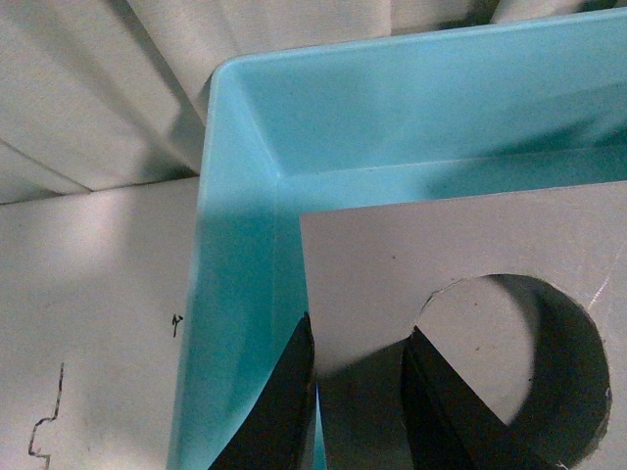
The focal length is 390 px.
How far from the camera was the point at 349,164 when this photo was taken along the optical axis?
28.1cm

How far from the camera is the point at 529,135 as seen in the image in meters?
0.256

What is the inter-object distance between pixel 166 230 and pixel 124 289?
0.168ft

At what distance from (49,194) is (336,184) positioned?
23.5 centimetres

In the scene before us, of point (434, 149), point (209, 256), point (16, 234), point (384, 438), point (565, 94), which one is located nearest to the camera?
point (384, 438)

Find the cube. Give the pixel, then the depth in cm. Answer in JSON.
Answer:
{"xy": [490, 245], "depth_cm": 9.4}

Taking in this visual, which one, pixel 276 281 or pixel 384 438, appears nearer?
pixel 384 438

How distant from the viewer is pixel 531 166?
27.0 cm

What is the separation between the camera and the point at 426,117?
0.780 feet

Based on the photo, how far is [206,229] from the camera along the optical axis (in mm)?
171

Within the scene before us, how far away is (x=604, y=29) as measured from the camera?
0.189 meters

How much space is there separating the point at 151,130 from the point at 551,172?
267 millimetres

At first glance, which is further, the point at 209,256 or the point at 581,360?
the point at 209,256

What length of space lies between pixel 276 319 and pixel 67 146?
0.174 m

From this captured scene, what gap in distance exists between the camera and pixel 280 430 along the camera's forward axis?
6.4cm

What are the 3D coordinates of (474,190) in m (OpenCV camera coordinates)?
(0.111, -0.035, 0.268)

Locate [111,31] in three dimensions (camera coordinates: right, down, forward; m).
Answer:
(-0.092, -0.095, 0.176)

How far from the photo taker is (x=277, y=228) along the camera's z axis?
0.276m
